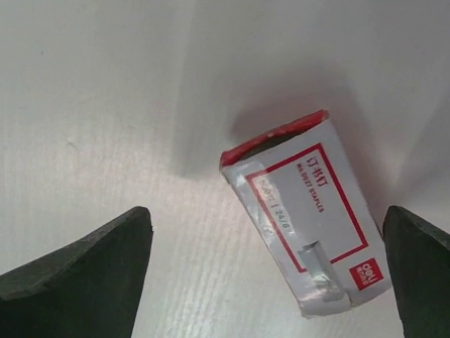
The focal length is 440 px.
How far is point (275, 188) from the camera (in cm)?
13.3
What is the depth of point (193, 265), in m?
0.182
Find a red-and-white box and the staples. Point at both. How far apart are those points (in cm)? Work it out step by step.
Red-and-white box: pixel (305, 215), depth ≈ 13.6 cm
Staples: pixel (317, 280), depth ≈ 14.6 cm
Difference across the image ≈ 2.4 cm
Depth difference = 14.6 − 13.6 = 1.0 cm
Distance = √(difference across the image² + depth difference²) = √(2.4² + 1.0²) = 2.6 cm
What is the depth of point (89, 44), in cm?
14.4
